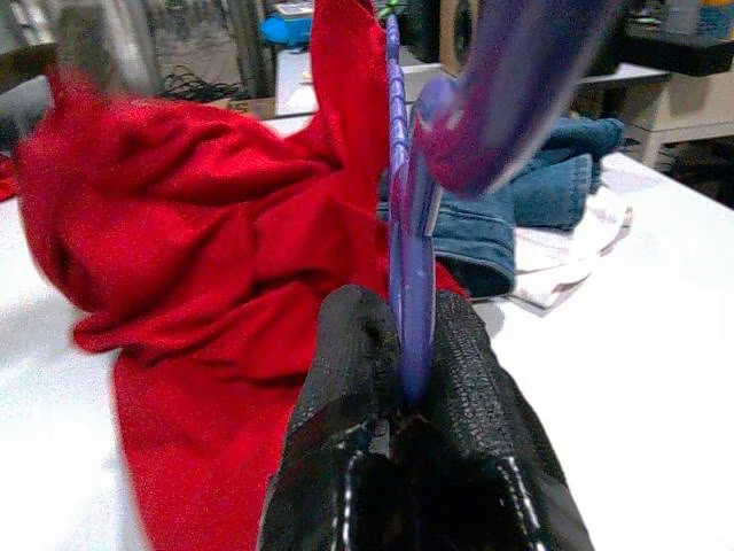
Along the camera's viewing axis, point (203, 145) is 10 in out.
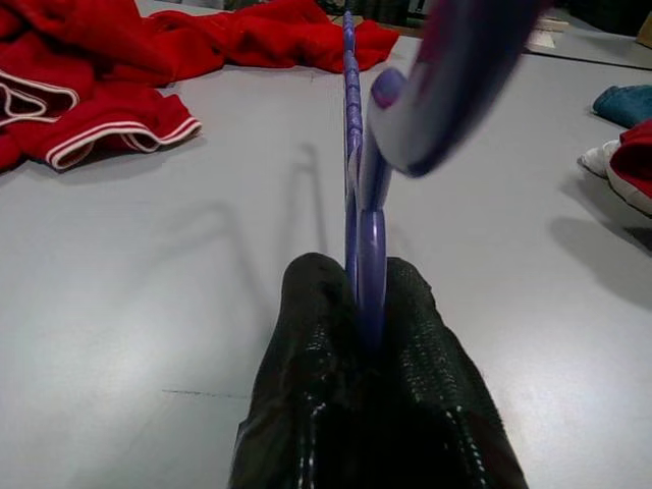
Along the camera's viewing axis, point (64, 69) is 13 in out.
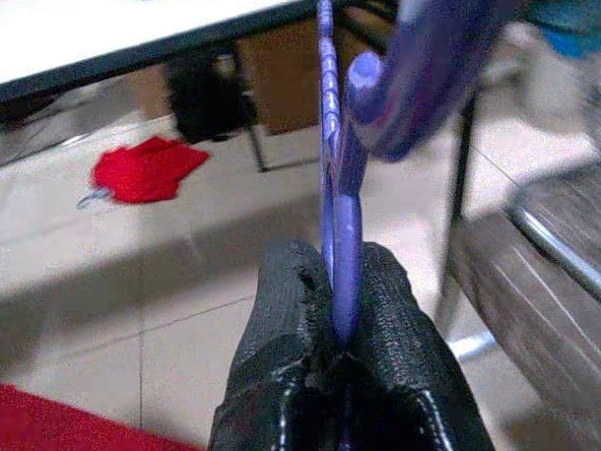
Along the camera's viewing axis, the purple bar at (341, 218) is 3 in out.
